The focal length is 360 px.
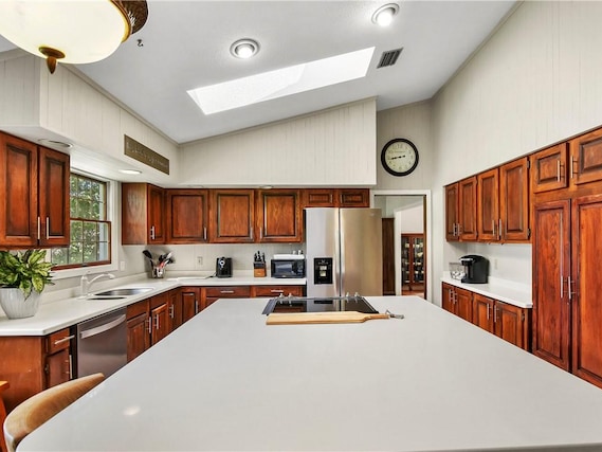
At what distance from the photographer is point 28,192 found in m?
2.21

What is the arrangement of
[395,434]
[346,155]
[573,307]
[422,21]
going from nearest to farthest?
[395,434] < [573,307] < [422,21] < [346,155]

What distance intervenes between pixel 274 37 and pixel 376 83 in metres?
1.71

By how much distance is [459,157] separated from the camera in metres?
4.12

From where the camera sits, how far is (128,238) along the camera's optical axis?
3.90m

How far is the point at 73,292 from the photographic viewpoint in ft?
10.1

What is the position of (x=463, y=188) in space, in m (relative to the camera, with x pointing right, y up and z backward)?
(1.85, 0.42, -4.08)

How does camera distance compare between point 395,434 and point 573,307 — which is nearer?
point 395,434

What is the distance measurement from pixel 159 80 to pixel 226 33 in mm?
718

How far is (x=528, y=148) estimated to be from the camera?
2.88 m

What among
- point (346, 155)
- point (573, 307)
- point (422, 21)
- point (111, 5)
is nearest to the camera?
point (111, 5)

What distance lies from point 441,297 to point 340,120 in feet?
8.50

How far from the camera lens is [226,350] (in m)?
1.37

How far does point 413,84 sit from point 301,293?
8.99 feet

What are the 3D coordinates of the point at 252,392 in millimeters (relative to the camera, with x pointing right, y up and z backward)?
(-137, -466, -1001)

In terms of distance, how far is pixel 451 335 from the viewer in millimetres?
1603

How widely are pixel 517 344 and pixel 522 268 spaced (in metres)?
0.87

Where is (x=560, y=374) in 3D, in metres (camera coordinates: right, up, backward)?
(0.83, -0.47, -1.15)

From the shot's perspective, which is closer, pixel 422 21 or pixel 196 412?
pixel 196 412

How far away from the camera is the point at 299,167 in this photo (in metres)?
4.23

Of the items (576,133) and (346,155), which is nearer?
(576,133)

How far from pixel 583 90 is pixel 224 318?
2625mm

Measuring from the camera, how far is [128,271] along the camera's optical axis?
400cm
